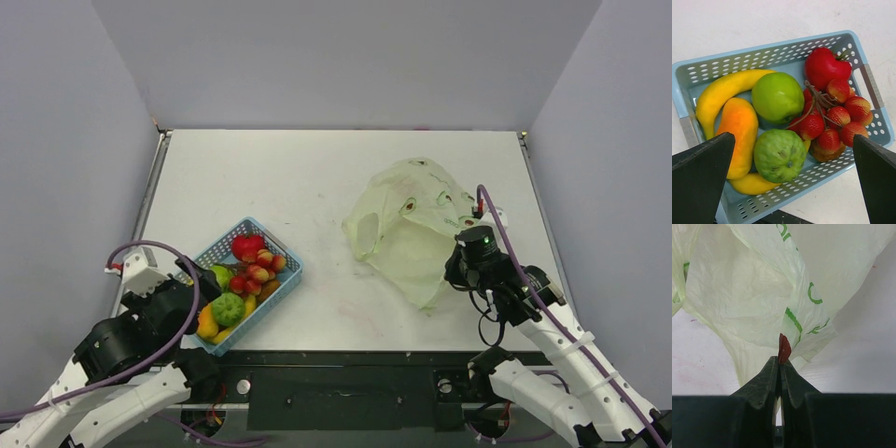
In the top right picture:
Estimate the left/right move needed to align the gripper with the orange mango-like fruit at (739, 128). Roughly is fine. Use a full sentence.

The left-right offset of the orange mango-like fruit at (739, 128) with respect to the end effector is 8 centimeters left.

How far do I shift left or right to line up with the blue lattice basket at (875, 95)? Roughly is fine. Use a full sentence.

The horizontal offset in the image from the tool tip to the blue lattice basket at (875, 95) is 13 centimeters right.

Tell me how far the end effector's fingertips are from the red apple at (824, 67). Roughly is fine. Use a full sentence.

Measured at the fingertips, my distance to the red apple at (824, 67) is 21 centimeters.

